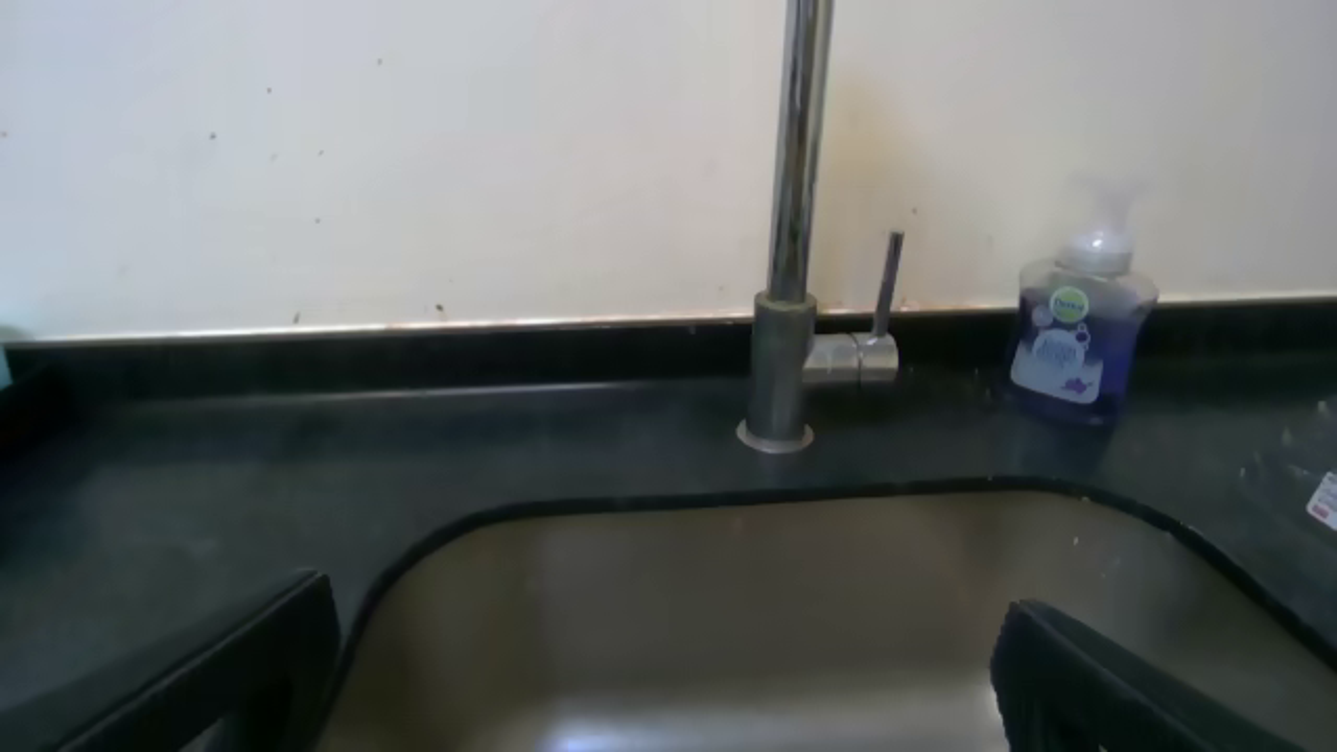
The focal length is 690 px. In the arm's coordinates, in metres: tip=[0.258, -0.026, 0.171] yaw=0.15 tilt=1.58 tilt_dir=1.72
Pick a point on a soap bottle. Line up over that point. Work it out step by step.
Soap bottle: pixel (1089, 299)
Spot straight below the gripper: below the picture
Gap right in the picture ≈ 0.266 m
Gap up in the picture ≈ 0.350 m
Picture right, in the arm's axes = (cos(yaw), sin(yaw)) = (cos(0.15), sin(0.15)) = (0.989, 0.149)
Picture up, in the arm's axes = (-sin(yaw), cos(yaw)) = (-0.149, 0.989)
Move = gap right × picture right + gap up × picture up = 0.266 × (0.989, 0.149) + 0.350 × (-0.149, 0.989) = (0.211, 0.386) m
Goal = tip + move = (0.258, -0.026) + (0.211, 0.386) = (0.469, 0.360) m
Distance to move = √(0.211² + 0.386²) = 0.440 m
Lined up to begin with (within 0.02 m)? 0.440 ≥ 0.02, so no
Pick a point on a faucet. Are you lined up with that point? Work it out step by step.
Faucet: pixel (801, 362)
Spot straight below the gripper: below the picture
Gap right in the picture ≈ 0.071 m
Gap up in the picture ≈ 0.295 m
Picture right, in the arm's axes = (cos(yaw), sin(yaw)) = (cos(0.15), sin(0.15)) = (0.989, 0.149)
Picture up, in the arm's axes = (-sin(yaw), cos(yaw)) = (-0.149, 0.989)
Move = gap right × picture right + gap up × picture up = 0.071 × (0.989, 0.149) + 0.295 × (-0.149, 0.989) = (0.026, 0.302) m
Goal = tip + move = (0.258, -0.026) + (0.026, 0.302) = (0.284, 0.276) m
Distance to move = √(0.026² + 0.302²) = 0.303 m
Lined up (within 0.02 m)? 0.303 ≥ 0.02, so no
